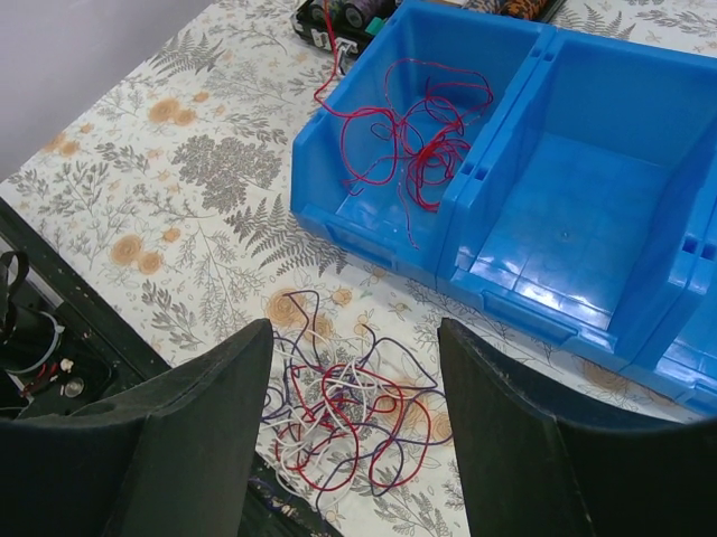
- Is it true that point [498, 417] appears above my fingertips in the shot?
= no
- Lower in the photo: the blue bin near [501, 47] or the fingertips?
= the fingertips
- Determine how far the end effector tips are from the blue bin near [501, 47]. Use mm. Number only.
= 373
